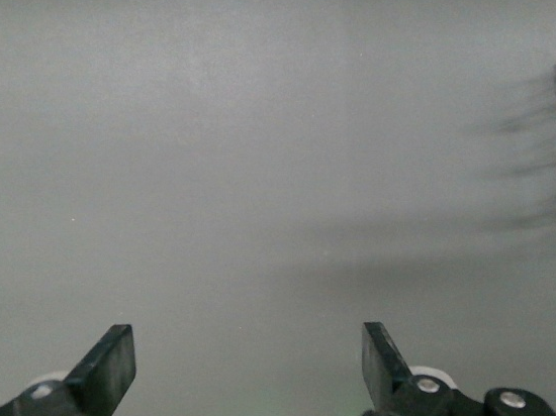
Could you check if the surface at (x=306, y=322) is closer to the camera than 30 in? Yes.
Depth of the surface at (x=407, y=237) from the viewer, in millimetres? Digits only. 589
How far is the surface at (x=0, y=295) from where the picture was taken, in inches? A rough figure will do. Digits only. 24
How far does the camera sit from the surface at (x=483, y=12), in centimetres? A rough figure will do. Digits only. 52
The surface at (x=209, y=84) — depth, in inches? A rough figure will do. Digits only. 22
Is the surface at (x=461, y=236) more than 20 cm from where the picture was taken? Yes.
